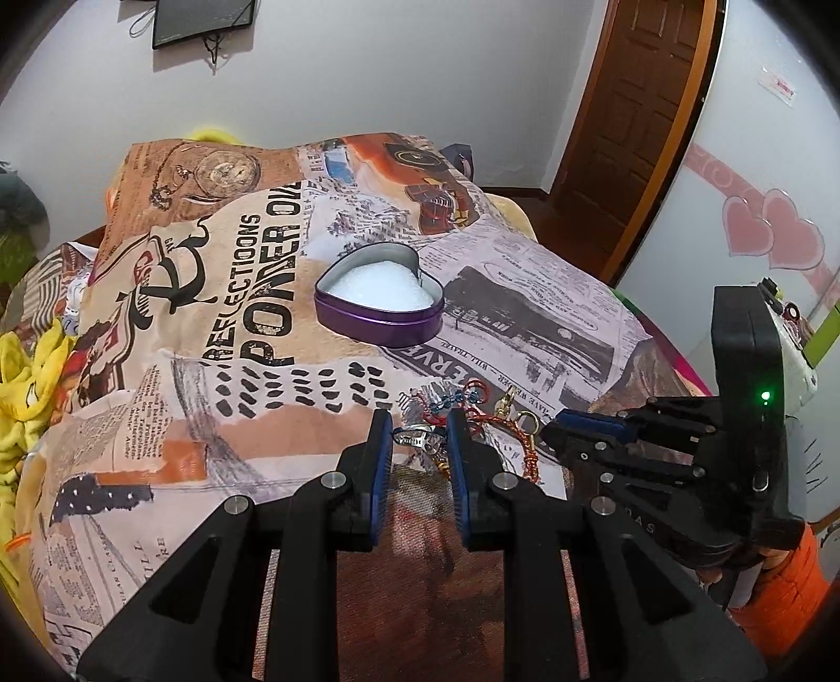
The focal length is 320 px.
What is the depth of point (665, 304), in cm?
95.5
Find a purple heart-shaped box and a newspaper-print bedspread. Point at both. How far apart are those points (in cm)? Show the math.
Purple heart-shaped box: pixel (380, 328), depth ≈ 23.4 cm
Newspaper-print bedspread: pixel (205, 384), depth ≈ 16.0 cm
Offset in the image plane ≈ 10.6 cm
Depth offset = 23.4 - 16.0 = 7.4 cm
Straight-line distance = sqrt(offset in the image plane^2 + depth offset^2) = sqrt(10.6^2 + 7.4^2) = 12.9 cm
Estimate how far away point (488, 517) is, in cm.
7.0
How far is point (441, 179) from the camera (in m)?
0.599
